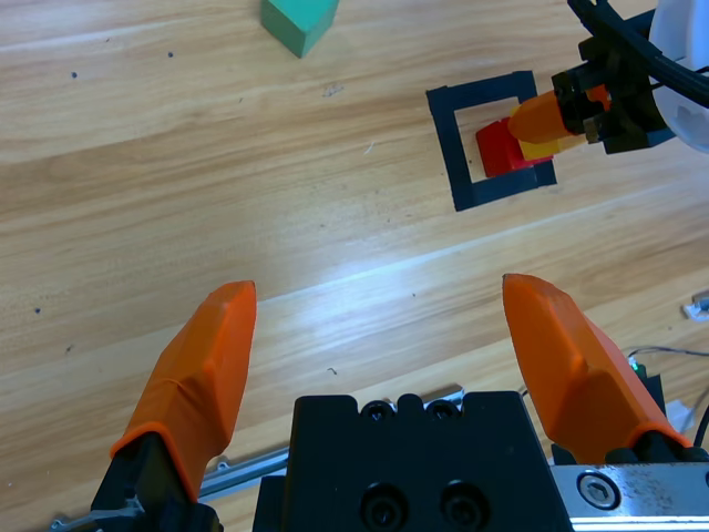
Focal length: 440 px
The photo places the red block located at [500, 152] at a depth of 0.344 meters.
